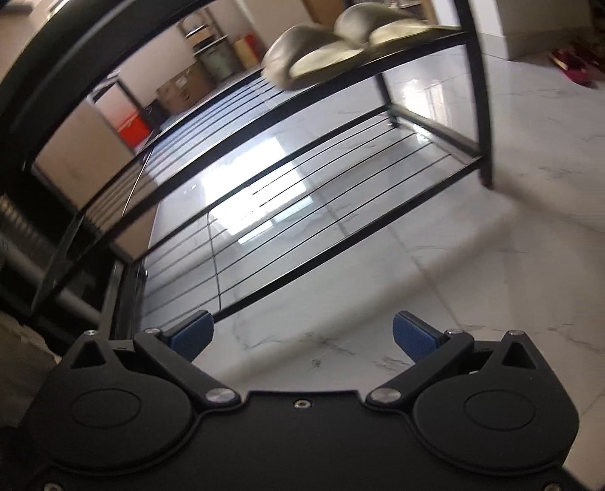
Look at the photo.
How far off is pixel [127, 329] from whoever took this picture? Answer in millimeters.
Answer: approx. 502 millimeters
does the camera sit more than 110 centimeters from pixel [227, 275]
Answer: no
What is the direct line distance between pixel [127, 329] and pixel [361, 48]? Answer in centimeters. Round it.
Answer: approx. 64 centimeters
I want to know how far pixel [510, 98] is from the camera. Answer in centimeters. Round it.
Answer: approx. 48 centimeters
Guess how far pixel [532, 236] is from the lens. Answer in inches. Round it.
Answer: approx. 12 inches
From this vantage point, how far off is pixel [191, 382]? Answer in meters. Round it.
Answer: approx. 0.06 meters
